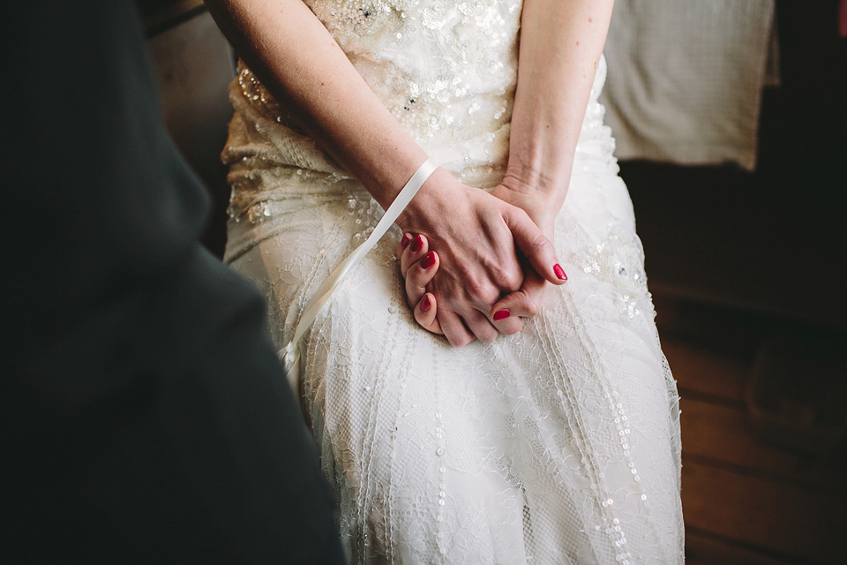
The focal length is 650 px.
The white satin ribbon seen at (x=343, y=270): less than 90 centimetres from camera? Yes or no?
Yes.

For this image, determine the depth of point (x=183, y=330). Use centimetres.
28.6 centimetres or so.

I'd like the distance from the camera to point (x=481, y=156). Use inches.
The camera is 24.1 inches from point (x=481, y=156).

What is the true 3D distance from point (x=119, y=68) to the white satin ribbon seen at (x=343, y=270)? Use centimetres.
The distance is about 29.3 centimetres.

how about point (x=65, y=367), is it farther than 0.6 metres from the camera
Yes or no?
No.

